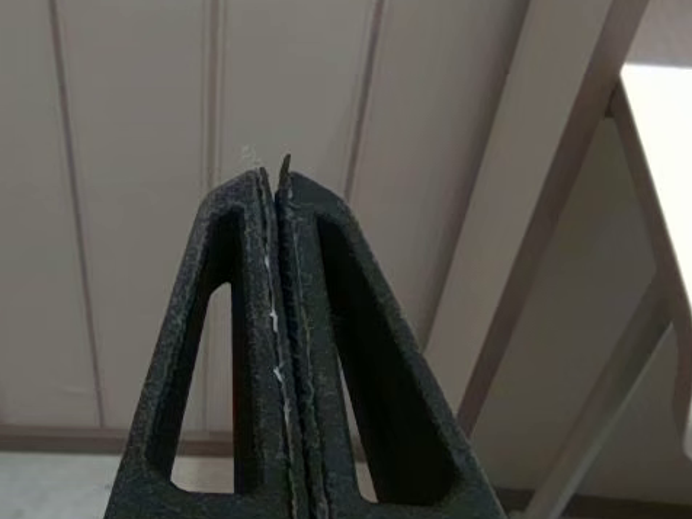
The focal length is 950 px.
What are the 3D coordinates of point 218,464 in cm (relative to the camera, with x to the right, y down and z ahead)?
(-15.8, 25.6, 118.7)

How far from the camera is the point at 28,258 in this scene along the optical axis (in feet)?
2.885

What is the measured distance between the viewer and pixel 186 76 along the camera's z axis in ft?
2.423

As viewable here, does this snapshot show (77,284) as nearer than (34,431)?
Yes

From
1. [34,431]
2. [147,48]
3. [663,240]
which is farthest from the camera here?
[34,431]

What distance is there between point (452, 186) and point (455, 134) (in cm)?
5.9

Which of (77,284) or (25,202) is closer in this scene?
(25,202)

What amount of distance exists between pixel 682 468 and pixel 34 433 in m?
0.739

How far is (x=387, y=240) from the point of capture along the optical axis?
2.946 feet

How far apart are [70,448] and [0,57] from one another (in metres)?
0.565

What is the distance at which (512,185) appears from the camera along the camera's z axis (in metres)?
0.674

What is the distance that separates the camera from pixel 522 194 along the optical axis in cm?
63.8

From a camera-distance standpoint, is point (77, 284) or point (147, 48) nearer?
point (147, 48)

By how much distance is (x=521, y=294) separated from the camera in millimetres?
658

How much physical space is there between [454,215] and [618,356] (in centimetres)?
35.2

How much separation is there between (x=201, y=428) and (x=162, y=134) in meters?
0.482

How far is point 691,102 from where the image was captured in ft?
1.709

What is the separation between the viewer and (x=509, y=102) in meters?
0.707

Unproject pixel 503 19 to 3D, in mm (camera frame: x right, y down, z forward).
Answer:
(114, -176, 723)

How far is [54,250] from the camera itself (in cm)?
87.5

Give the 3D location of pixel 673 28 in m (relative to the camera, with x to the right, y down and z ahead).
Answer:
(0.180, -0.129, 0.563)

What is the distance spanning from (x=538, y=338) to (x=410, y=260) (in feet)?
0.487

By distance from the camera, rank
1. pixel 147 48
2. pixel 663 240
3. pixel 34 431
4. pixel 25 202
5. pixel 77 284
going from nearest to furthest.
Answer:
pixel 663 240 < pixel 147 48 < pixel 25 202 < pixel 77 284 < pixel 34 431
